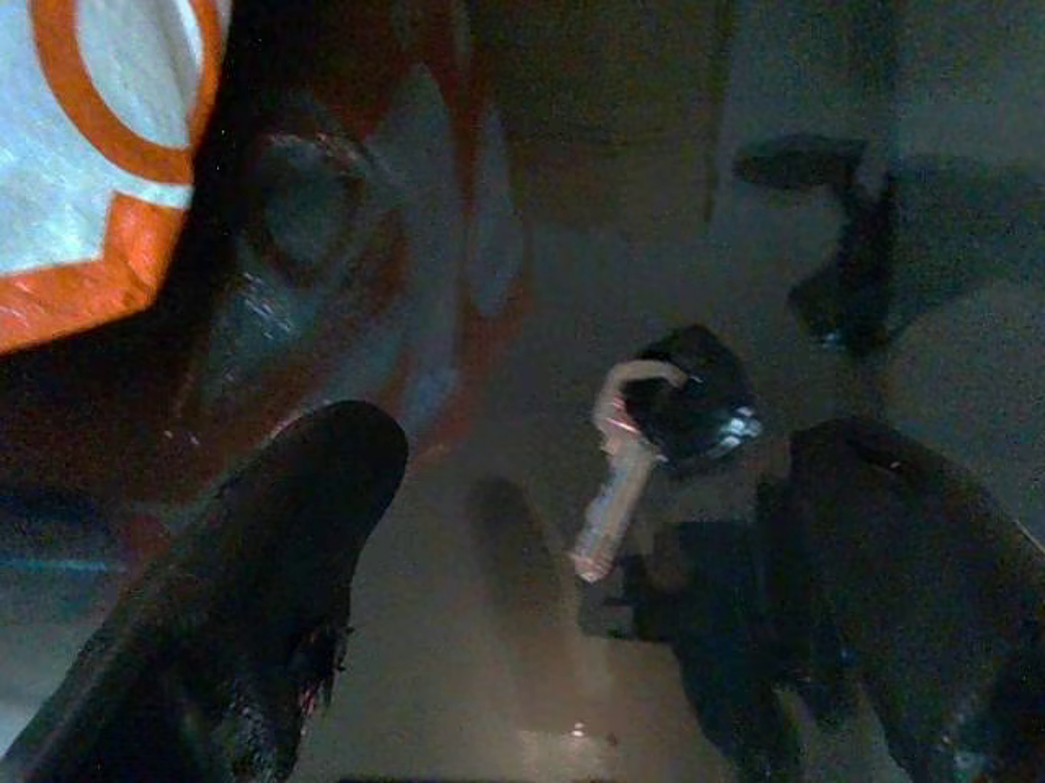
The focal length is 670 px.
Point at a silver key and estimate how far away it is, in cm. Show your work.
Pixel: (632, 455)
Endpoints: (582, 577), (649, 361)
Size in pixels = √((649 − 582)² + (577 − 361)²) = 226 px
Physical size ≈ 5.1 cm
Depth = focal length × physical size / size in pixels = 670 × 5.1 / 226 = 15.1 cm
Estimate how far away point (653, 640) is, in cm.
14.5
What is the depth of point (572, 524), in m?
0.15
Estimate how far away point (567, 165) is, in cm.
16.9
